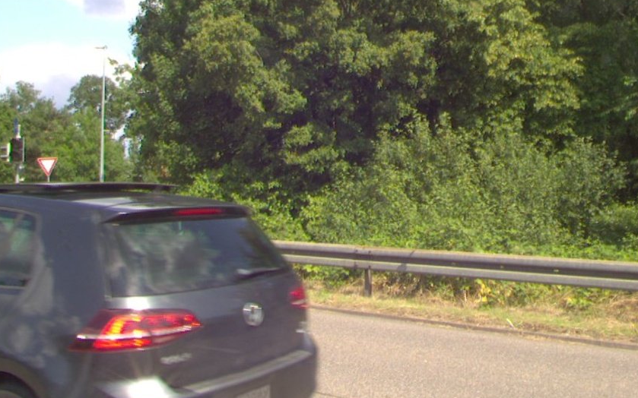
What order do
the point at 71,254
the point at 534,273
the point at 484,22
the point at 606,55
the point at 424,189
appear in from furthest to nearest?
the point at 606,55, the point at 484,22, the point at 424,189, the point at 534,273, the point at 71,254

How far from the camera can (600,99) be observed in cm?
2349

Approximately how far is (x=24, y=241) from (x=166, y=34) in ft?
91.8

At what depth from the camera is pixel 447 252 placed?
10.7 metres

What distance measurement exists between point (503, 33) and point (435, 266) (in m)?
15.0

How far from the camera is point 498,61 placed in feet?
74.2

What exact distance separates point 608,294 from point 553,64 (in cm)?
1562

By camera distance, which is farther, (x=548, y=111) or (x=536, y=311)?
(x=548, y=111)

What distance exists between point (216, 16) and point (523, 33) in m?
10.3

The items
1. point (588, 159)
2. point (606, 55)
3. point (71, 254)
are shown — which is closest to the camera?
point (71, 254)

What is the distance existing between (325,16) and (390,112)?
11.7ft

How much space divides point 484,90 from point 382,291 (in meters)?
14.6

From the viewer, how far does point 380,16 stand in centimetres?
2251

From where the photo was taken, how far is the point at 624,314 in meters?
8.92

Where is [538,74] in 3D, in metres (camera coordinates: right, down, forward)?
(6.97, -3.80, 23.49)

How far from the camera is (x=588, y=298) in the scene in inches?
383

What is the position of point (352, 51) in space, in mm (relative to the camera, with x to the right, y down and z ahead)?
(961, -4054, 21081)

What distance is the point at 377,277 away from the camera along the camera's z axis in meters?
11.1

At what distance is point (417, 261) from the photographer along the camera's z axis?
990 centimetres

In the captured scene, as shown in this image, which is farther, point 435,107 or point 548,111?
point 435,107

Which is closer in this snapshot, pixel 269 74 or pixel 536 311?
pixel 536 311

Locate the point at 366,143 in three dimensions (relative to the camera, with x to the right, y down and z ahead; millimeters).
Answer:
(1433, -1597, 22246)

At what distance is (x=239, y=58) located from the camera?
23257 millimetres
